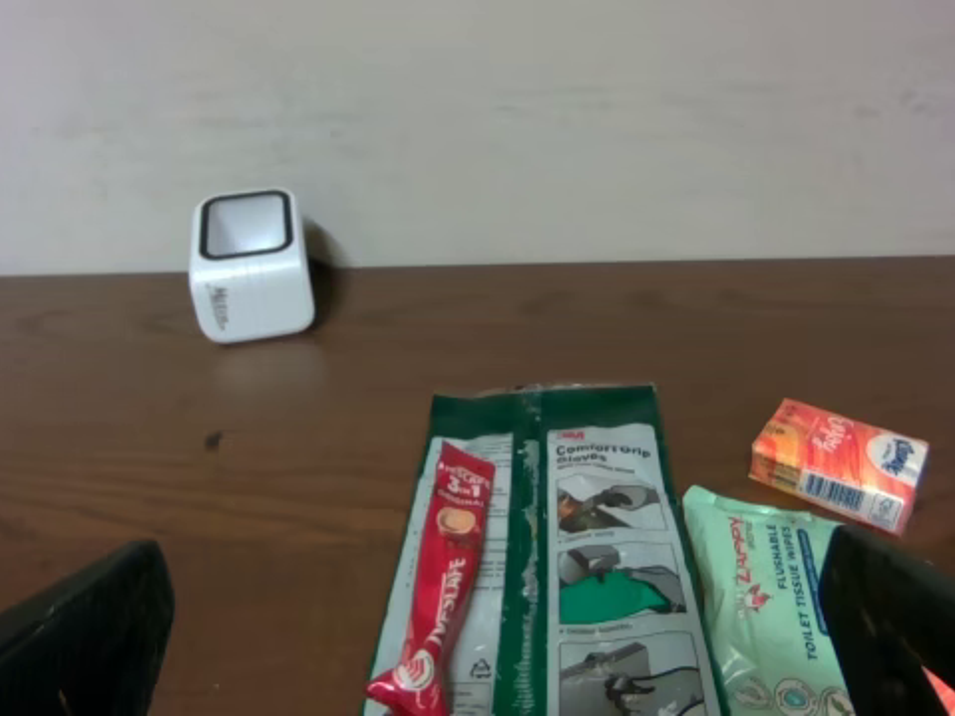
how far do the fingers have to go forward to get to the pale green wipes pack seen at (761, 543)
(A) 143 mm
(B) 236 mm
A
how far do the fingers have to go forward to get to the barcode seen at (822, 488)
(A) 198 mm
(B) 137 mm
A
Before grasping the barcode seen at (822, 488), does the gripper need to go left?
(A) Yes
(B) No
B
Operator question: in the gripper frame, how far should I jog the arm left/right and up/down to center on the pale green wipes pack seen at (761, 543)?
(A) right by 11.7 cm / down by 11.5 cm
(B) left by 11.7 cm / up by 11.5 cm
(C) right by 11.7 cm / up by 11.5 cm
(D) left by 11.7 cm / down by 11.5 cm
A
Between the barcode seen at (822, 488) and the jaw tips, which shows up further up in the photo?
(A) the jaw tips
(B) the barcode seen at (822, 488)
B
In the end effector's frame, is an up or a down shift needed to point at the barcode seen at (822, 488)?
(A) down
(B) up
A
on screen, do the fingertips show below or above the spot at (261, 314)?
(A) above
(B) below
B
